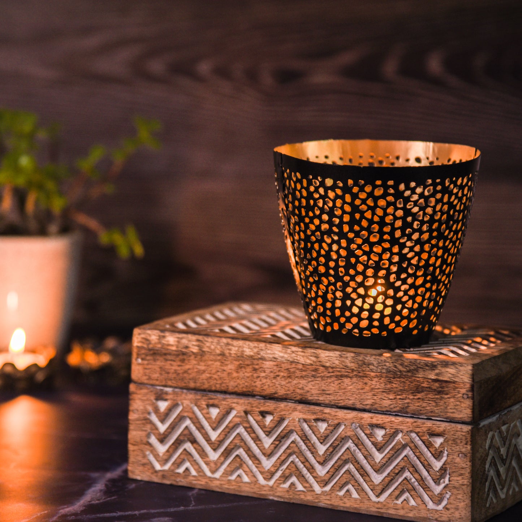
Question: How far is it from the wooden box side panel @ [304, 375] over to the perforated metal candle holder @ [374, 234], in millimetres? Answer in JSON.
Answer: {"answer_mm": 65}

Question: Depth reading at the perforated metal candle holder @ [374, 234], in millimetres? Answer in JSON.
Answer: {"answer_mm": 473}

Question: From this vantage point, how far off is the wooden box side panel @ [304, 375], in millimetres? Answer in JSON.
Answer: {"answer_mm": 485}

